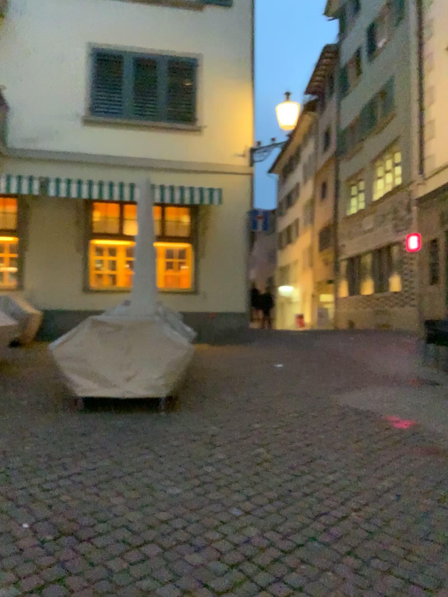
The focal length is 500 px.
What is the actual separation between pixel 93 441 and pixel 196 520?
4.76ft

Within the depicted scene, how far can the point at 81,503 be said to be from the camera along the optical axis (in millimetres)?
2924

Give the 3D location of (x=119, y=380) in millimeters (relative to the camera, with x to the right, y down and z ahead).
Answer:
(-1004, 851, 4832)

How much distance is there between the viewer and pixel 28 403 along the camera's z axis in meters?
4.74

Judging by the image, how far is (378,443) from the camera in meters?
4.38

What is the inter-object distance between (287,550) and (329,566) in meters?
0.22

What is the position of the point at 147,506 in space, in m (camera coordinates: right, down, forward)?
(-0.45, 1.26, 2.95)

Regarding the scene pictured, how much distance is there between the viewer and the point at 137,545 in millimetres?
2529

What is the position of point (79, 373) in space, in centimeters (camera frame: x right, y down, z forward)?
(-137, 77, 477)

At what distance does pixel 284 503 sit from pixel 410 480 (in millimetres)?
1078

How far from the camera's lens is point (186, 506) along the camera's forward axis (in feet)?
9.79

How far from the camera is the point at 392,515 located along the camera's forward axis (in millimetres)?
3004

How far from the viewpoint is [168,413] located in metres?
4.87

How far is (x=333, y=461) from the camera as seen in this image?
3.84 m

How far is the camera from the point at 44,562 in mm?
2348
